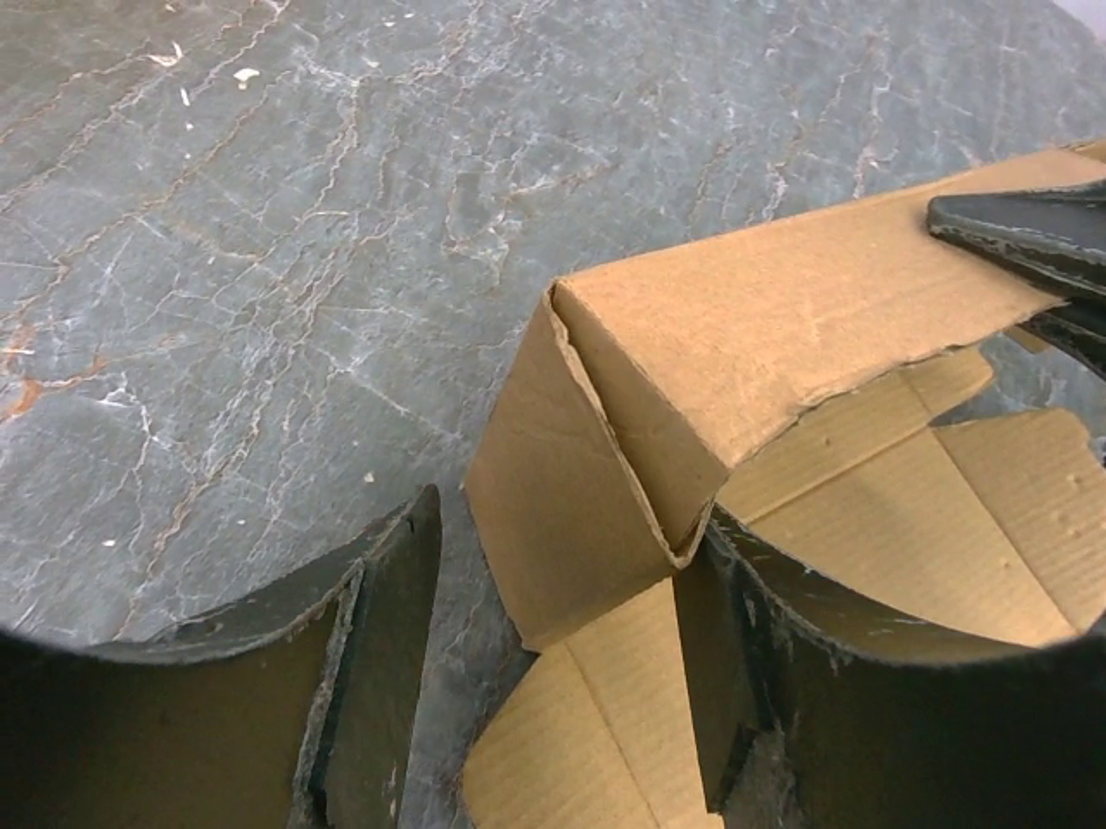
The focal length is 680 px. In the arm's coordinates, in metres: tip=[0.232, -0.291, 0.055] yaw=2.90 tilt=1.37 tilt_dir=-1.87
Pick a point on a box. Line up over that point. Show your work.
Box: at (766, 372)
Going straight down, the gripper lands at: (553, 504)
Offset right in the picture ≈ 0.022 m
Offset up in the picture ≈ 0.004 m
Picture right, in the arm's axes = (cos(yaw), sin(yaw)) = (cos(2.90), sin(2.90)) = (-0.971, 0.239)
Picture up, in the arm's axes = (-sin(yaw), cos(yaw)) = (-0.239, -0.971)
Move = offset right × picture right + offset up × picture up = 0.022 × (-0.971, 0.239) + 0.004 × (-0.239, -0.971) = (-0.022, 0.001) m
New position = tip + move = (0.232, -0.291) + (-0.022, 0.001) = (0.210, -0.290) m
Length of the move = √((-0.022)² + 0.001²) = 0.022 m
Lined up before moving (within 0.02 m)? 0.022 ≥ 0.02, so no
